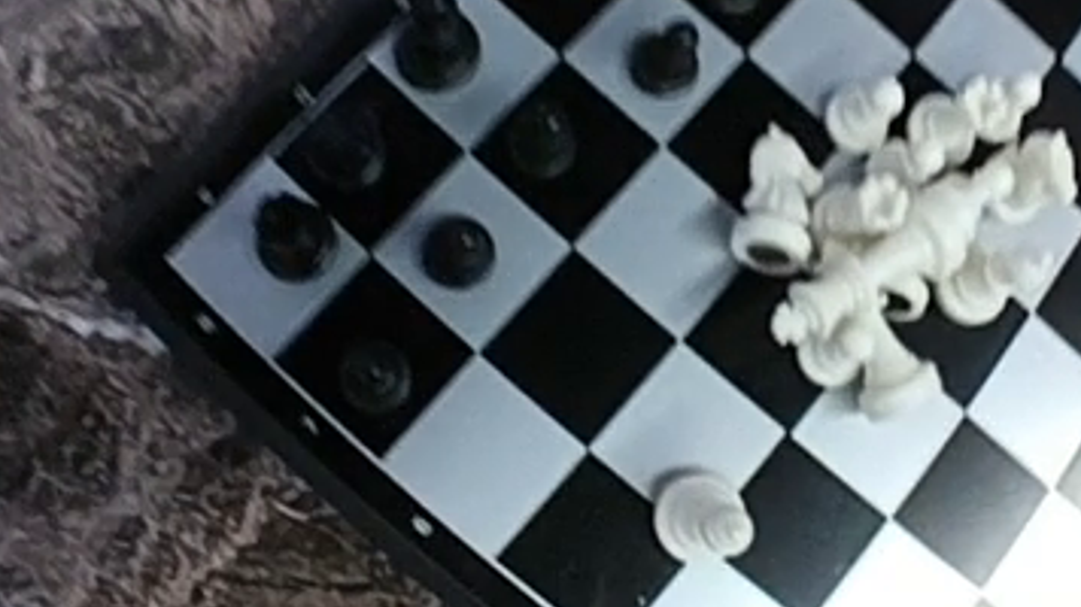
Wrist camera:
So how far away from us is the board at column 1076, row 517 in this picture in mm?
238 mm

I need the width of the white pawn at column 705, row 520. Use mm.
20 mm

